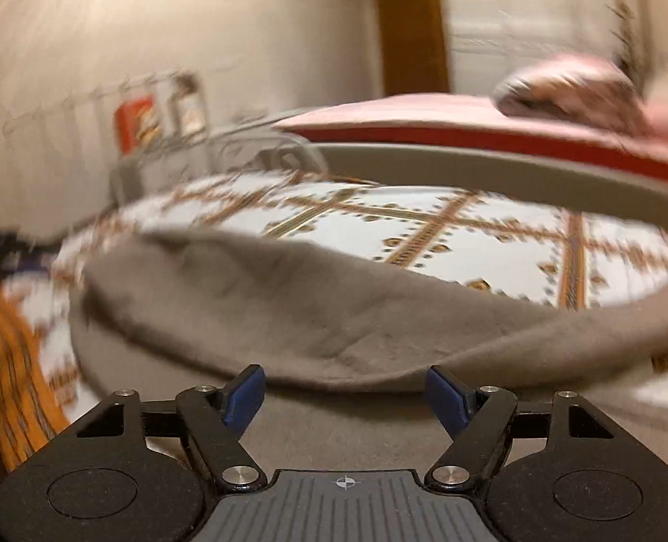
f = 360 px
(1) Tell me: pixel x=195, y=41 or pixel x=222, y=426, which is nearer the camera?
Solution: pixel x=222, y=426
(2) Can you tell if the pink cover at x=442, y=118 is more than 2000 mm away from the camera? (yes/no)
Solution: No.
(3) Depth estimate for the patterned bedspread at x=490, y=237, please. Report lengths in mm.
Solution: 387
(4) Tell me which of pixel x=208, y=117 and pixel x=297, y=506 is more distant from the lens.
Solution: pixel x=208, y=117
